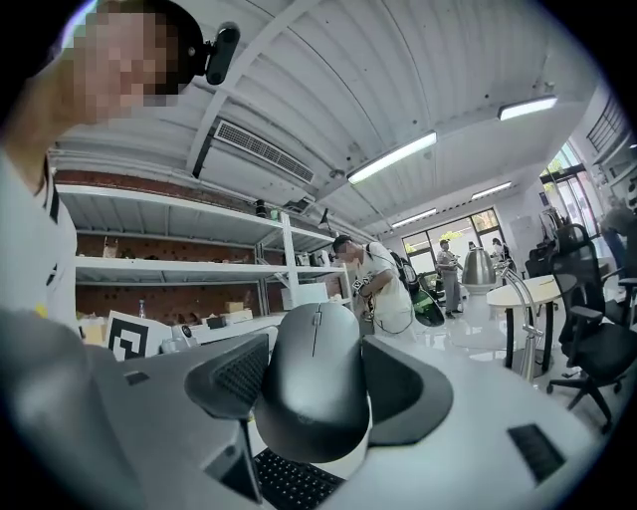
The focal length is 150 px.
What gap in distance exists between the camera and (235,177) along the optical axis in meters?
1.51

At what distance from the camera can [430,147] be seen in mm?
1704

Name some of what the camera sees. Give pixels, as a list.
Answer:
- computer mouse [316, 382]

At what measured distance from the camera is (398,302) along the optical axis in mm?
1030

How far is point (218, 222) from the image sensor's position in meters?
1.13

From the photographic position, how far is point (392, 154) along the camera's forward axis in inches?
57.17

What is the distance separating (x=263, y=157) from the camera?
1374 mm

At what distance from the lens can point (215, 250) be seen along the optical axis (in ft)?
4.80

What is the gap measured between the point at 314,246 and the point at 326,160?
1.28 m

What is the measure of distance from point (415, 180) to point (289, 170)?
8.360 ft

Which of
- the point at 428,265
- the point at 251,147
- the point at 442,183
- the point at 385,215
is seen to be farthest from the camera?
the point at 428,265

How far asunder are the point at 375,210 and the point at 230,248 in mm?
3403

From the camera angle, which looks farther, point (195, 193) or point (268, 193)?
point (268, 193)

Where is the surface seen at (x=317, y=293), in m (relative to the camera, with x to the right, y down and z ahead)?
(-0.006, 0.365, 1.697)

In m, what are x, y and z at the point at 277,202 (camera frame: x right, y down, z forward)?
(-0.611, -0.887, 2.158)

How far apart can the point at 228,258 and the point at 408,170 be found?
3.17 m

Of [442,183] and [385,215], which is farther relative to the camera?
[385,215]

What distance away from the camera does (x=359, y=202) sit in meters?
3.19
